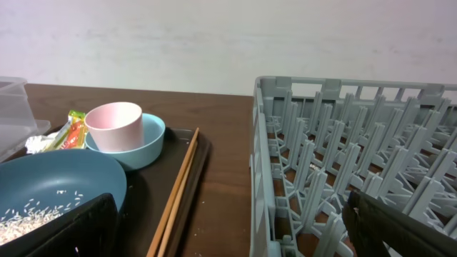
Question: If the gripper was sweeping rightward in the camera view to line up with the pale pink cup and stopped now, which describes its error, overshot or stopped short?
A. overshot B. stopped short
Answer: A. overshot

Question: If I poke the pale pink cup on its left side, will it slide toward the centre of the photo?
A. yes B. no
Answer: A. yes

